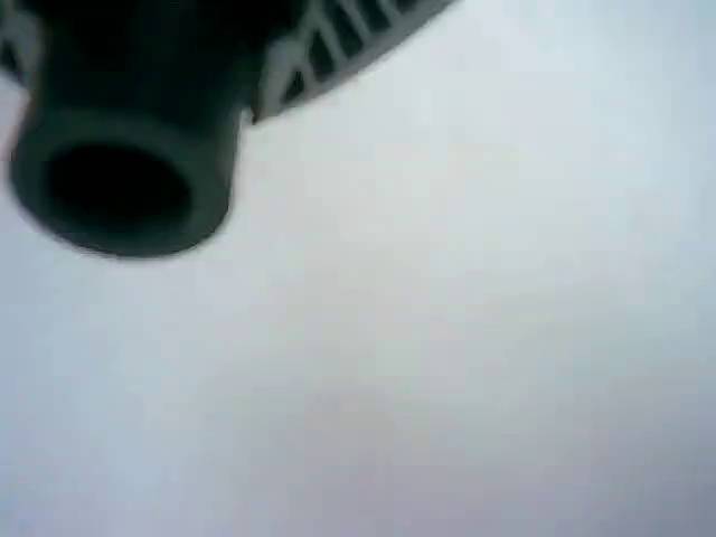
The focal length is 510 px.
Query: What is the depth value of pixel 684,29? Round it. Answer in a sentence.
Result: Relative to the camera, pixel 684,29 sits at a depth of 15 centimetres.
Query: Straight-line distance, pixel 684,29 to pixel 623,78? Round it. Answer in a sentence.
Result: Pixel 684,29 and pixel 623,78 sit about 2 centimetres from each other.
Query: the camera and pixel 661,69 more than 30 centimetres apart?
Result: no
